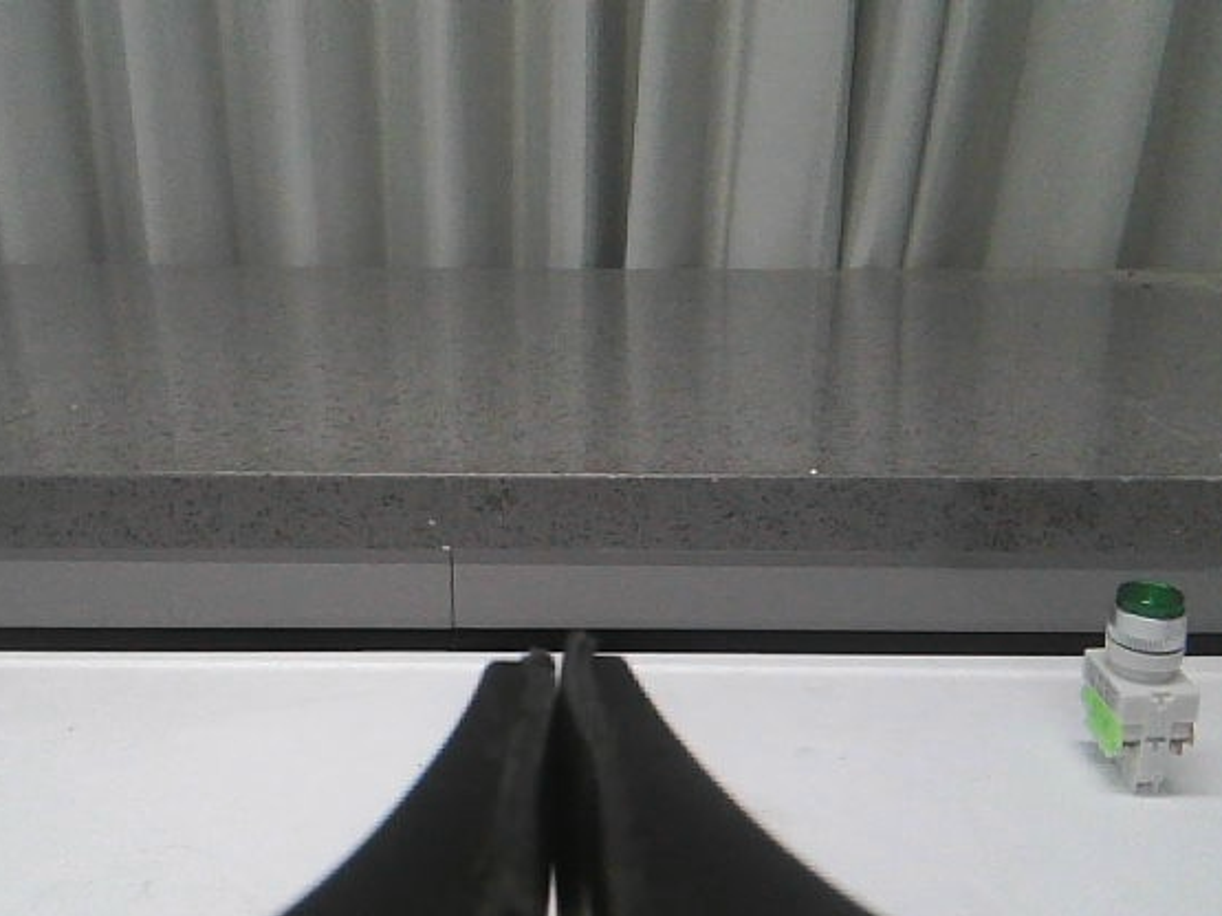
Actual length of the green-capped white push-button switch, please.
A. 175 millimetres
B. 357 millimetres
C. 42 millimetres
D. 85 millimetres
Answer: D
